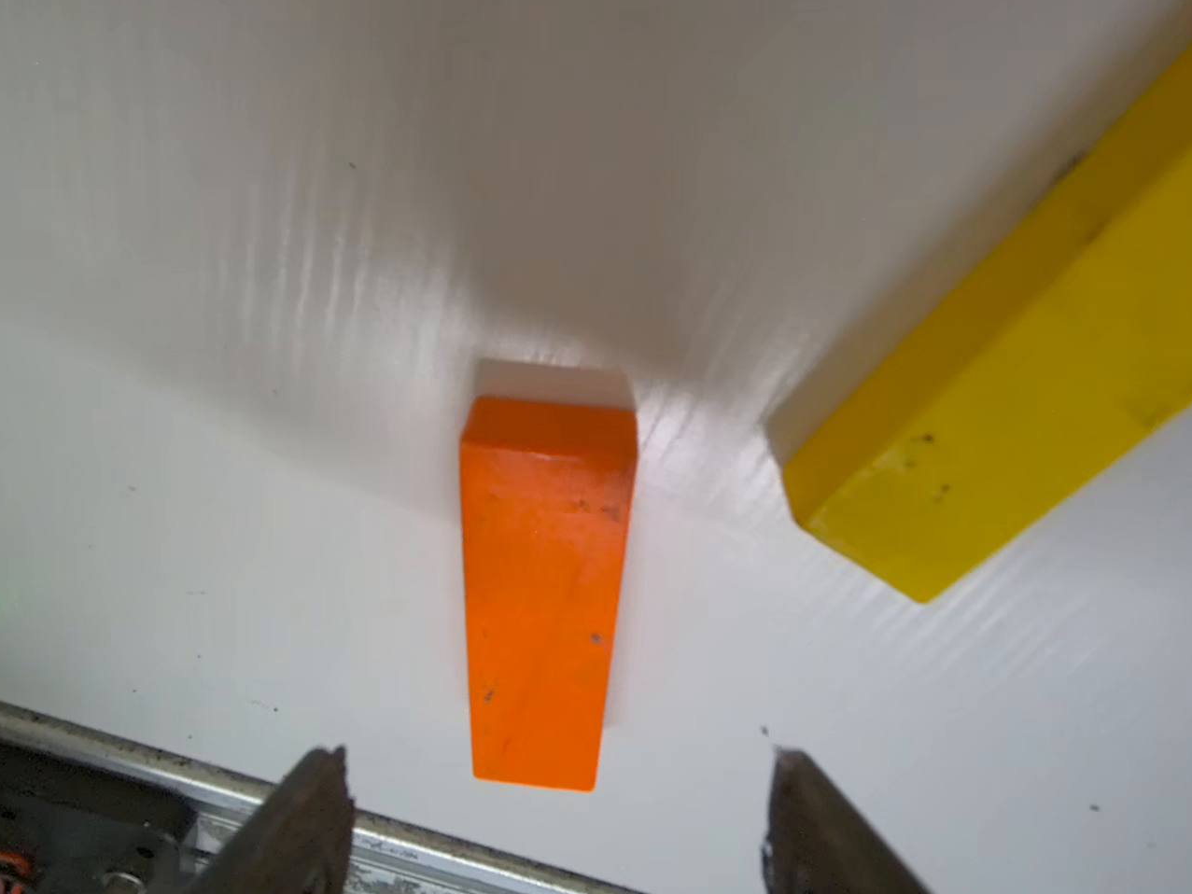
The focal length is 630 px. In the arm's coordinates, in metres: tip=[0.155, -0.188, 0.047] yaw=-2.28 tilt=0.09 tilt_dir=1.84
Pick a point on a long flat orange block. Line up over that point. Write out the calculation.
Long flat orange block: at (541, 587)
Spot straight below the gripper: (564, 640)
Error right in the picture ~ -0.004 m
Error up in the picture ~ 0.012 m
Picture right, in the arm's axes = (cos(yaw), sin(yaw)) = (cos(-2.28), sin(-2.28)) = (-0.651, -0.759)
Picture up, in the arm's axes = (-sin(yaw), cos(yaw)) = (0.759, -0.651)
Move = error right * picture right + error up * picture up = -0.004 * (-0.651, -0.759) + 0.012 * (0.759, -0.651) = (0.012, -0.005) m
Goal = tip + move = (0.155, -0.188) + (0.012, -0.005) = (0.167, -0.193) m
Distance to move = sqrt(0.012**2 + (-0.005)**2) = 0.013 m
Lined up before moving (within 0.02 m)? 0.013 < 0.02, so yes
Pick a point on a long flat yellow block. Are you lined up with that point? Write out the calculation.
Long flat yellow block: at (1117, 259)
Spot straight below the gripper: (564, 640)
Error right in the picture ~ 0.067 m
Error up in the picture ~ 0.069 m
Picture right, in the arm's axes = (cos(yaw), sin(yaw)) = (cos(-2.28), sin(-2.28)) = (-0.651, -0.759)
Picture up, in the arm's axes = (-sin(yaw), cos(yaw)) = (0.759, -0.651)
Move = error right * picture right + error up * picture up = 0.067 * (-0.651, -0.759) + 0.069 * (0.759, -0.651) = (0.009, -0.096) m
Goal = tip + move = (0.155, -0.188) + (0.009, -0.096) = (0.164, -0.284) m
Distance to move = sqrt(0.009**2 + (-0.096)**2) = 0.096 m
Lined up (within 0.02 m)? 0.096 >= 0.02, so no
